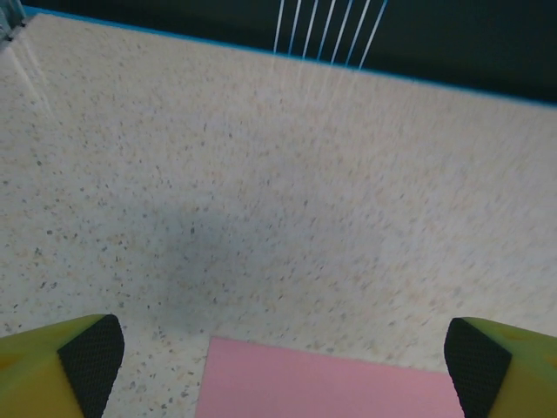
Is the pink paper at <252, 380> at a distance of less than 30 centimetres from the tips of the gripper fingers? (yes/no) Yes
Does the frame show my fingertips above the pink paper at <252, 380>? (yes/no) Yes
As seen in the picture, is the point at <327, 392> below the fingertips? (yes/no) Yes
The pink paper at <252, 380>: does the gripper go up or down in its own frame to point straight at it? Down
